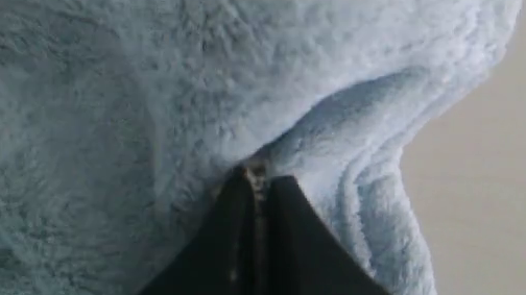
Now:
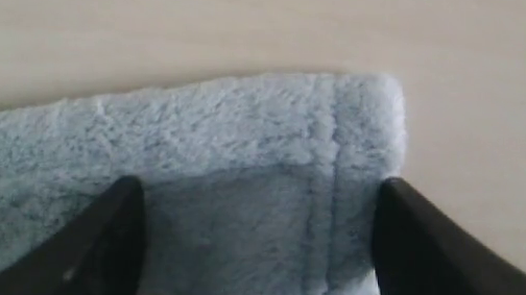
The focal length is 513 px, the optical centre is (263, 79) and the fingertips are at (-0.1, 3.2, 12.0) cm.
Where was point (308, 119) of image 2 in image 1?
[459, 19]
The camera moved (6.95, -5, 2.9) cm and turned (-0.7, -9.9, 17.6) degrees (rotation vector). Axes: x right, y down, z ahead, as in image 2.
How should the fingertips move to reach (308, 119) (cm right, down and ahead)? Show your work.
Same point in image 1: (459, 19)
Lens distortion: small
With the camera's turn undone = (459, 19) rotated by (0.7, 9.9, -17.6) degrees = (536, -68)
Disparity in x = 536 − 308 = 228 px
Pixels from centre = 536 − 263 = 273 px
Depth = (focal length × move right − pixels from centre × move ahead) ÷ disparity = (513 × 6.95 − 273 × 2.9) ÷ 228 = (3565.35 − 791.7) ÷ 228 = 2773.65 ÷ 228 = 12.2 cm
Right of the camera = (x − centre x) × depth ÷ focal length = (308 − 263) × 12.2 ÷ 513 = 1.1 cm
Down from the camera = (y − centre y) × depth ÷ focal length = (119 − 79) × 12.2 ÷ 513 = 1.0 cm
From the fingertips = (right, down, depth) − fingertips = (1.1, 1.0, 12.2) − (-0.1, 3.2, 12.0) = (1.2, -2.2, 0.2) cm
If I closed now, would that point be between the fingertips? no
